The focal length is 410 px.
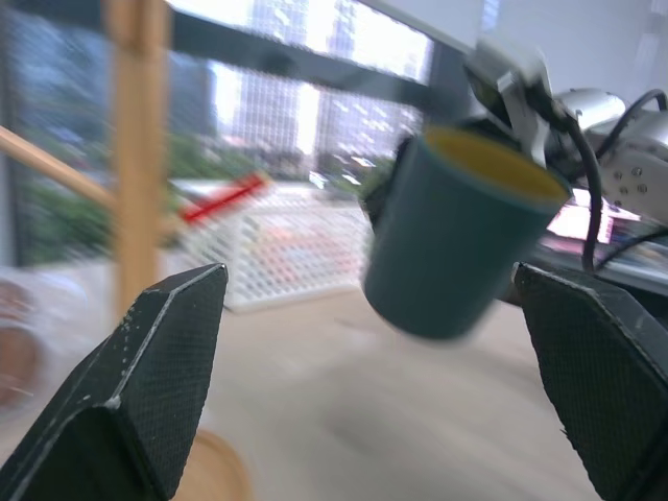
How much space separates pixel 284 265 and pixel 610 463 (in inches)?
18.99

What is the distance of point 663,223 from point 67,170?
0.361 metres

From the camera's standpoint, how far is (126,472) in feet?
0.198

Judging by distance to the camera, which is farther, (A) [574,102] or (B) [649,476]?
(A) [574,102]

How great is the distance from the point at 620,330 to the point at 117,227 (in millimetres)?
197

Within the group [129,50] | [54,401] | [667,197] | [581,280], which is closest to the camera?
[54,401]

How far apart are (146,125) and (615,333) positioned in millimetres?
191

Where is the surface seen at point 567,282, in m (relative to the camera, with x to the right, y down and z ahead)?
(0.045, 0.006, 0.079)

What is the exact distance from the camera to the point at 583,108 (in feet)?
0.899

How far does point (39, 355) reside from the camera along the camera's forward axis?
0.978 ft

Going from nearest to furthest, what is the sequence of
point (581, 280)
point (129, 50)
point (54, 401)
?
1. point (54, 401)
2. point (581, 280)
3. point (129, 50)

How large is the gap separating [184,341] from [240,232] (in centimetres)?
42.3

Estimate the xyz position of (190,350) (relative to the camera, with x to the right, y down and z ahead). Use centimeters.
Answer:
(-2.7, 1.9, 7.8)

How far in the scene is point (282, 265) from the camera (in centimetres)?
53.4

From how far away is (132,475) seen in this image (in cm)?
6.1

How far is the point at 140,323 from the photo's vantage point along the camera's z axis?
0.066 metres

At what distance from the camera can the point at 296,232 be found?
0.536m

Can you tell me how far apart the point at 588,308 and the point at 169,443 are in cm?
7.6

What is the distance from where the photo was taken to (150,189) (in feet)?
0.633

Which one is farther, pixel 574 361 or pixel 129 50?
pixel 129 50

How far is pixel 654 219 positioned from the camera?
282 millimetres

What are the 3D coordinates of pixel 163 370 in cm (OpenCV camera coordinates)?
(-2.8, 1.9, 6.7)
